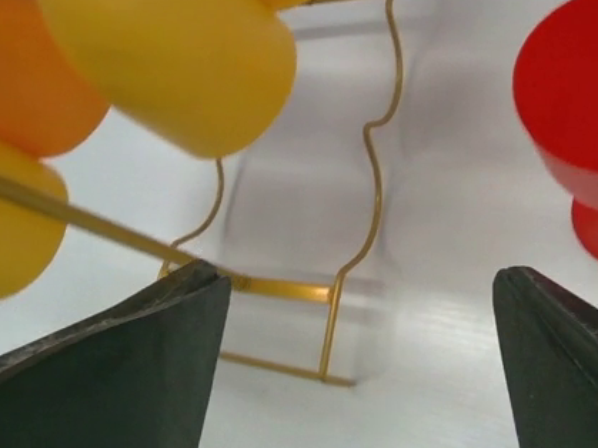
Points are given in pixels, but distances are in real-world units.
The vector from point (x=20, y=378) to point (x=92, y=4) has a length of 18.5 cm.
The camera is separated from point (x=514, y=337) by 13.0 cm.
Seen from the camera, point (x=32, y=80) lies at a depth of 31.4 cm.
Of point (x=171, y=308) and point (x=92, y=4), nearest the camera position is point (x=171, y=308).
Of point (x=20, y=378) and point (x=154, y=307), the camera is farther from point (x=154, y=307).
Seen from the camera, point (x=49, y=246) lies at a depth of 33.3 cm.
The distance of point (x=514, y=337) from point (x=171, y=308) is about 7.1 cm.
